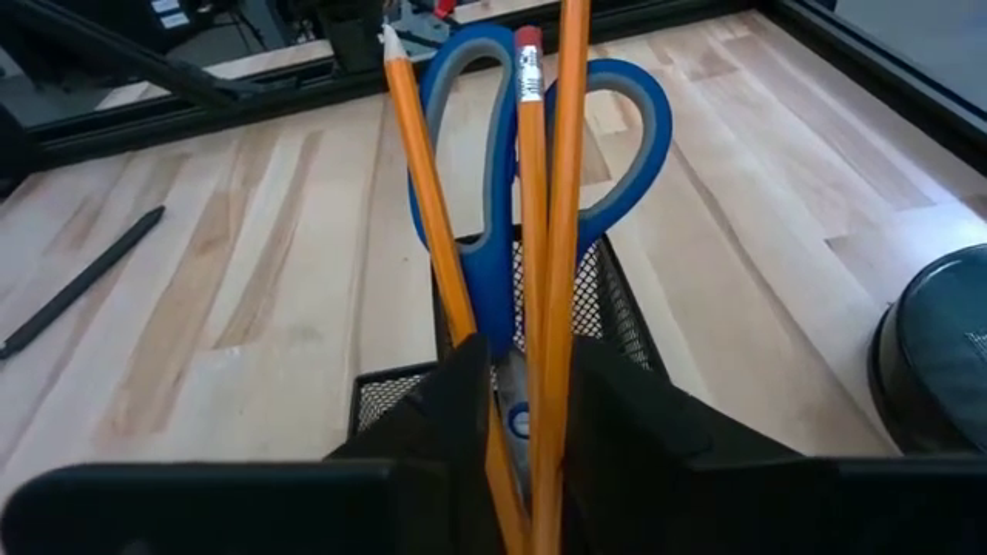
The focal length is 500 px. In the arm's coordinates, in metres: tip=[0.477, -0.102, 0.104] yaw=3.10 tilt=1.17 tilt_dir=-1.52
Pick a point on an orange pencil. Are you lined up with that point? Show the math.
Orange pencil: pixel (532, 159)
Going straight down, the gripper lands at: (543, 376)
Gap right in the picture ≈ 0.005 m (as if seen from straight overhead; perspective puts the point's pixel left of the landing spot)
Gap up in the picture ≈ 0.042 m
Picture right, in the arm's axes = (cos(yaw), sin(yaw)) = (cos(3.10), sin(3.10)) = (-0.999, 0.042)
Picture up, in the arm's axes = (-sin(yaw), cos(yaw)) = (-0.042, -0.999)
Move = gap right × picture right + gap up × picture up = 0.005 × (-0.999, 0.042) + 0.042 × (-0.042, -0.999) = (-0.007, -0.042) m
New position = tip + move = (0.477, -0.102) + (-0.007, -0.042) = (0.470, -0.144) m
Length of the move = √((-0.007)² + (-0.042)²) = 0.043 m
Lined up (within 0.02 m)? 0.043 ≥ 0.02, so no
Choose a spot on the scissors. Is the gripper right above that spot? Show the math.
Scissors: pixel (485, 39)
Going straight down, the gripper lands at: (543, 376)
Gap right in the picture ≈ -0.002 m
Gap up in the picture ≈ 0.080 m
Picture right, in the arm's axes = (cos(yaw), sin(yaw)) = (cos(3.10), sin(3.10)) = (-0.999, 0.042)
Picture up, in the arm's axes = (-sin(yaw), cos(yaw)) = (-0.042, -0.999)
Move = gap right × picture right + gap up × picture up = -0.002 × (-0.999, 0.042) + 0.080 × (-0.042, -0.999) = (-0.001, -0.080) m
New position = tip + move = (0.477, -0.102) + (-0.001, -0.080) = (0.476, -0.182) m
Length of the move = √((-0.001)² + (-0.080)²) = 0.080 m
Lined up (within 0.02 m)? 0.080 ≥ 0.02, so no
